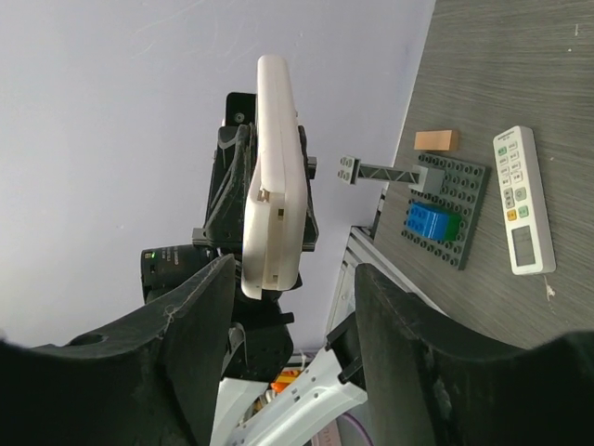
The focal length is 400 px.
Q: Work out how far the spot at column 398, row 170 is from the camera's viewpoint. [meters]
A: about 0.502 meters
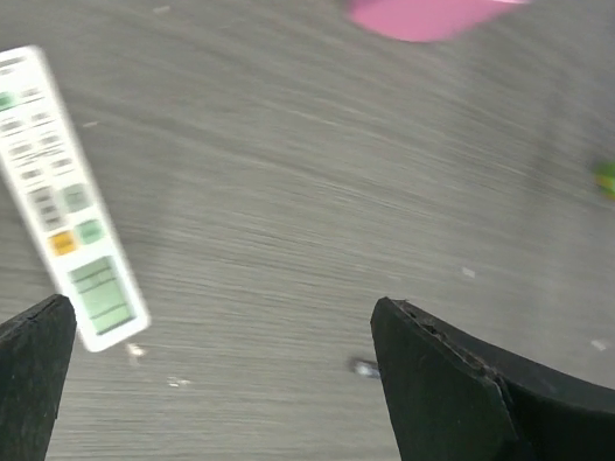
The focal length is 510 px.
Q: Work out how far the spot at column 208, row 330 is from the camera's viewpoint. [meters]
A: about 0.301 meters
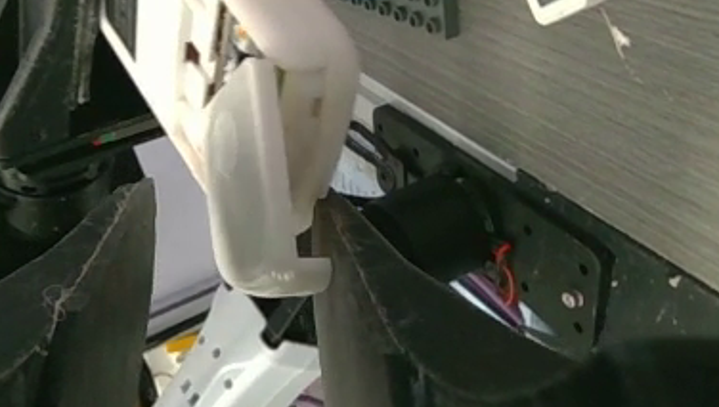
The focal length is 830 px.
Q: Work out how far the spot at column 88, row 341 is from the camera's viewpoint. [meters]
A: about 0.083 meters
